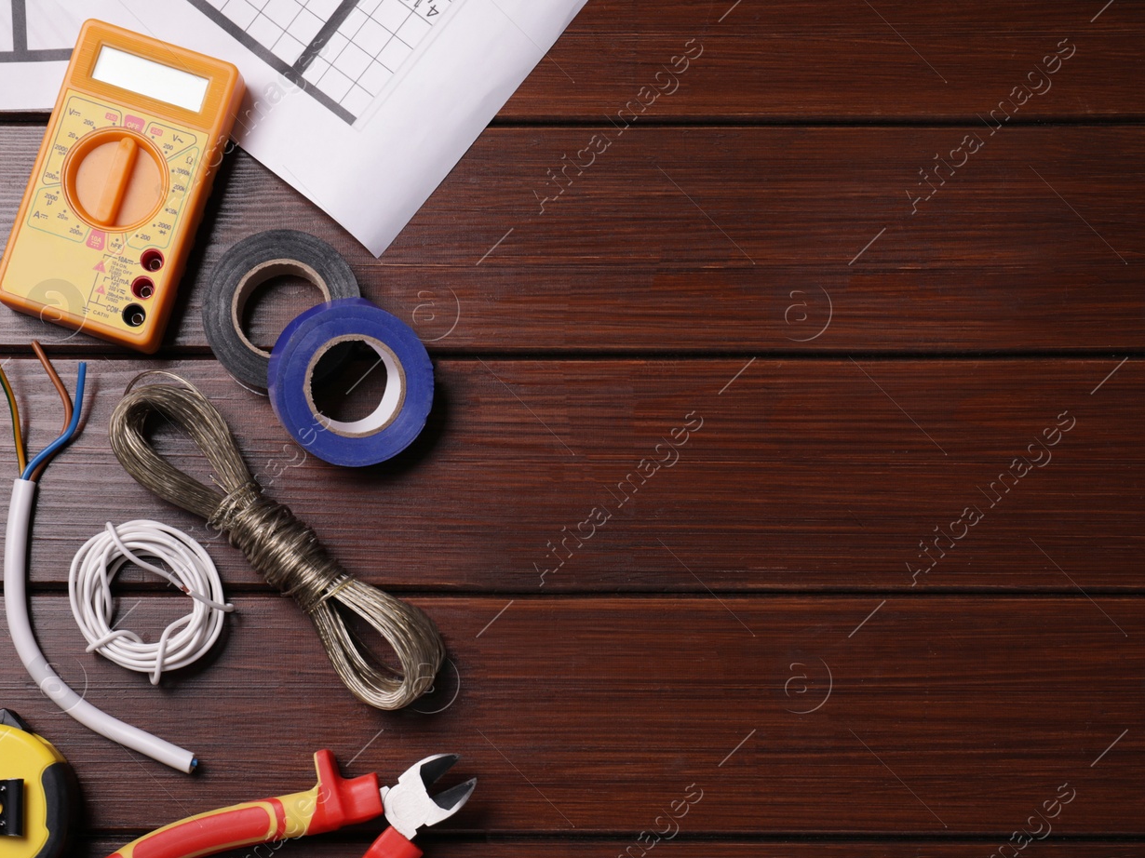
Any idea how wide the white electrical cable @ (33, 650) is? 0.9 centimeters.
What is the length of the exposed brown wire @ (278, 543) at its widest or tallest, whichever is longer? 18.0 centimeters.
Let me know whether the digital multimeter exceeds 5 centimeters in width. Yes.
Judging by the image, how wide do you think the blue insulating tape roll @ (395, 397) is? 7.1 centimeters.
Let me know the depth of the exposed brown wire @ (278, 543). 51.8 centimeters.
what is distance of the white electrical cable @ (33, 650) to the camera 53.1 centimeters.
